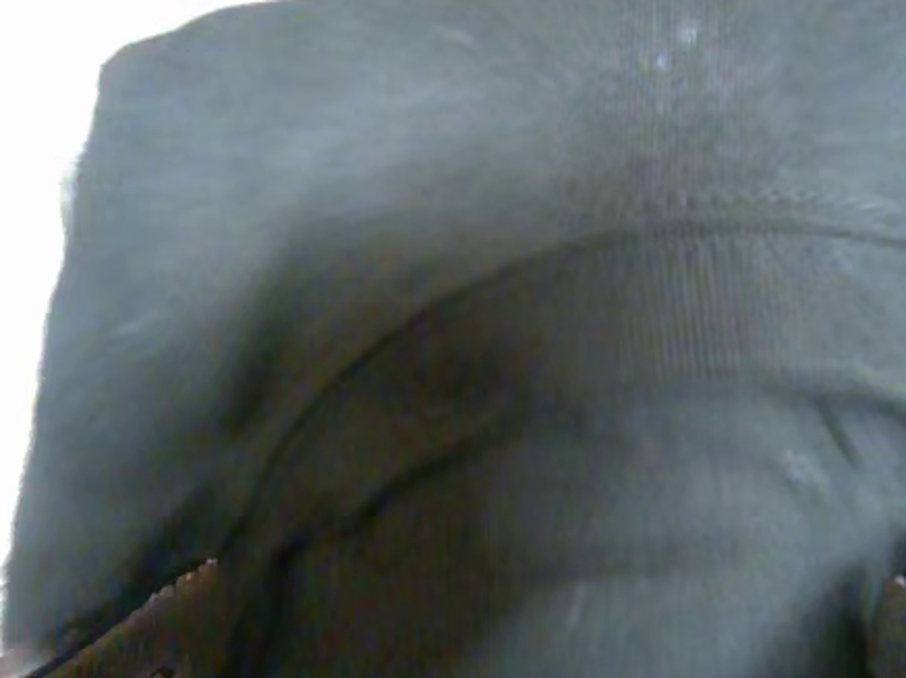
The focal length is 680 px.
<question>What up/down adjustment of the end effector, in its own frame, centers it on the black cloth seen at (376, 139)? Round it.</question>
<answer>Up by 2 inches</answer>
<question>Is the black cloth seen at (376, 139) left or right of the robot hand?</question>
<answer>Left</answer>
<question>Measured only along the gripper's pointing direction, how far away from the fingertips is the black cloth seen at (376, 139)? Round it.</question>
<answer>2 inches</answer>
